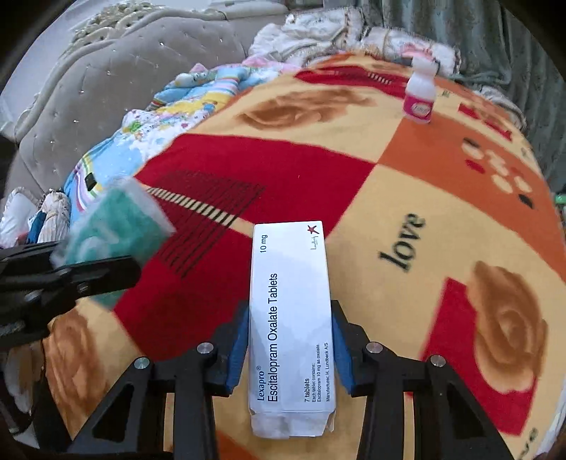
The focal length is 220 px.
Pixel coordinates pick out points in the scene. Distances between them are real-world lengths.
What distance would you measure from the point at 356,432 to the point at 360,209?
0.16 m

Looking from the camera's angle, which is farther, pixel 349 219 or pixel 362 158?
pixel 362 158

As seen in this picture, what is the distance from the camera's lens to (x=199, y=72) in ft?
2.56

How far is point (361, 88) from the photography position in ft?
1.05

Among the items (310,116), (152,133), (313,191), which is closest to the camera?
(313,191)

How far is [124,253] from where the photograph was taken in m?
0.10

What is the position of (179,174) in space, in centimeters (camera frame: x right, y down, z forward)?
(-13.1, -9.6, 23.7)

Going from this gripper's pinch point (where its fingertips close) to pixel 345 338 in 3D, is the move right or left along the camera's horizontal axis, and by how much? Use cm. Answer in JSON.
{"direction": "right", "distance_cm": 2.4}

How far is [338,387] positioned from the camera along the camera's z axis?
0.11 metres

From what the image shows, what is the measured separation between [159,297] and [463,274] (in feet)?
0.79

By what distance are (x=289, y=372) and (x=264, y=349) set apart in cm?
1.6

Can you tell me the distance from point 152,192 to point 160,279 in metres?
0.13

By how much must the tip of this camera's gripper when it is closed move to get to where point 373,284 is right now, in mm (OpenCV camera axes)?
(58, -14, 8)

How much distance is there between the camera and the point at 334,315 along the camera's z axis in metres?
0.10

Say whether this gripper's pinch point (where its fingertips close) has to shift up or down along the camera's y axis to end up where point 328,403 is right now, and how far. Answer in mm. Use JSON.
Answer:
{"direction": "down", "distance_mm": 31}

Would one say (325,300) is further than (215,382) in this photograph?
Yes

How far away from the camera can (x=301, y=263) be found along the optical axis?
0.387 feet

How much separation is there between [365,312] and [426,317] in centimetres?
4.5

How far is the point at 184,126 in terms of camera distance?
51.8 cm

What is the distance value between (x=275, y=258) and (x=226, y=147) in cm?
20.0

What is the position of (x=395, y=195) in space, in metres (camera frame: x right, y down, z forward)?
(0.099, -0.050, 0.173)

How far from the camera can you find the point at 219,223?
0.599ft

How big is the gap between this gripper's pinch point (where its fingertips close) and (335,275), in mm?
42

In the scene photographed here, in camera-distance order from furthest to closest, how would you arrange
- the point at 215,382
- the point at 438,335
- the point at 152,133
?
the point at 152,133
the point at 438,335
the point at 215,382

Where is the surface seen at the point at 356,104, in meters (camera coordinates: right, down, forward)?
(0.113, -0.234, 0.277)

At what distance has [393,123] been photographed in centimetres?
24.0

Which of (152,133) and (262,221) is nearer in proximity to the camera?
(262,221)
